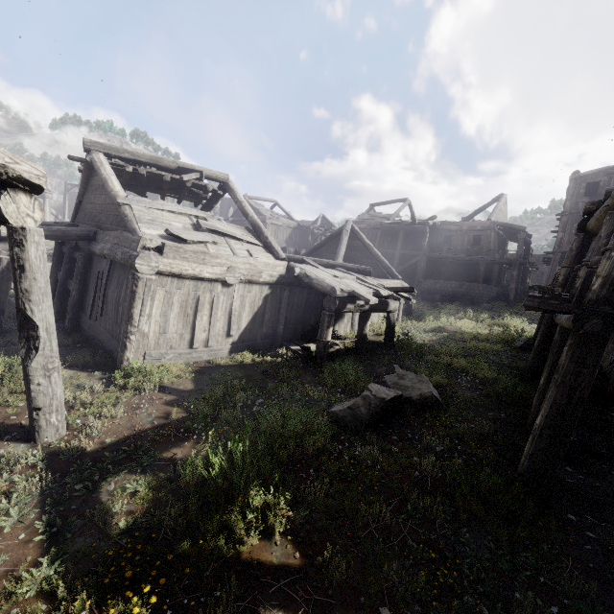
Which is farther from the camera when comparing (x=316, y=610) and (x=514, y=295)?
(x=514, y=295)

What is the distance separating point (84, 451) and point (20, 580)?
2.05 meters

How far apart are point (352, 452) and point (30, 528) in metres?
4.42

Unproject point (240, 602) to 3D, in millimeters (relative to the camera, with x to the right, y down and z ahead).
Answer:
(-656, 2902, 3020)

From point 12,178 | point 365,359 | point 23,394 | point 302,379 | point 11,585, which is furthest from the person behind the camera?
point 365,359

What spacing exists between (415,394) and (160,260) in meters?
7.40

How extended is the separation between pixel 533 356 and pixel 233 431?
9.95 m

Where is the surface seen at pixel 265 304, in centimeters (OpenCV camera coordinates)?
(-147, -8, 1080)

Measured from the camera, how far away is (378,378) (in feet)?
31.0

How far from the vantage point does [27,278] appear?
4.51 metres

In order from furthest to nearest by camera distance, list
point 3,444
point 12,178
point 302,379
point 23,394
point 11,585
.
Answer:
1. point 302,379
2. point 23,394
3. point 3,444
4. point 12,178
5. point 11,585

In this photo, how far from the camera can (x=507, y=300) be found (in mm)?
23297

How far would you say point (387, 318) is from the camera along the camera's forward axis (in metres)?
13.4

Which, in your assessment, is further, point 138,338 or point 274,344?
point 274,344

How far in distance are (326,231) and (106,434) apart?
3878 cm

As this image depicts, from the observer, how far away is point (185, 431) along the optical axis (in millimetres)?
5676

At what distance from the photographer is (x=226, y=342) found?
9859 millimetres

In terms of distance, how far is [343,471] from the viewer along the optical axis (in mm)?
4914

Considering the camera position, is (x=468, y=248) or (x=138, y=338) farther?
(x=468, y=248)

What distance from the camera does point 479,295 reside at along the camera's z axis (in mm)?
23516

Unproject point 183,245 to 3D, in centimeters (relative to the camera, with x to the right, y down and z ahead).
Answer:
(-348, -175, 866)

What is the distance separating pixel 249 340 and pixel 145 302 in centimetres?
382

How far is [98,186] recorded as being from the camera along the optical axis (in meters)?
10.2
